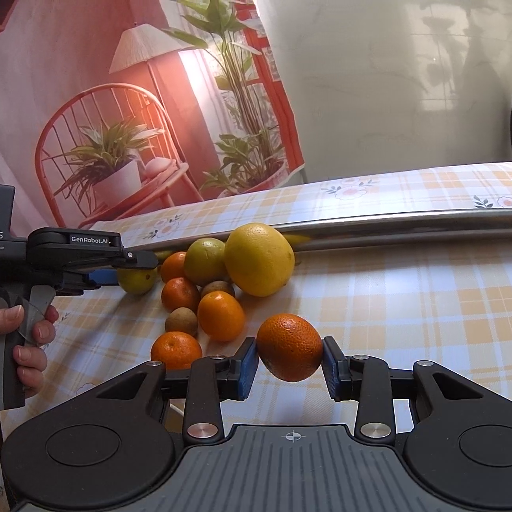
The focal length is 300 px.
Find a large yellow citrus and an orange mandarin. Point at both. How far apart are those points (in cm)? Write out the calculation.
Large yellow citrus: pixel (260, 260), depth ≈ 22.0 cm
Orange mandarin: pixel (290, 347), depth ≈ 12.3 cm
Difference in the image plane ≈ 4.7 cm
Depth difference = 22.0 − 12.3 = 9.7 cm
Distance = √(difference in the image plane² + depth difference²) = √(4.7² + 9.7²) = 10.8 cm
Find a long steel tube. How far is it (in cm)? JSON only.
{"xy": [422, 227], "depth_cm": 22.6}
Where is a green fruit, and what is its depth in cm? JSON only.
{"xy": [136, 282], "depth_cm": 28.5}
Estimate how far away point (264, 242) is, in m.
0.222
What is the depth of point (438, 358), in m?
0.165
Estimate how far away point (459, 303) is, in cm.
18.8
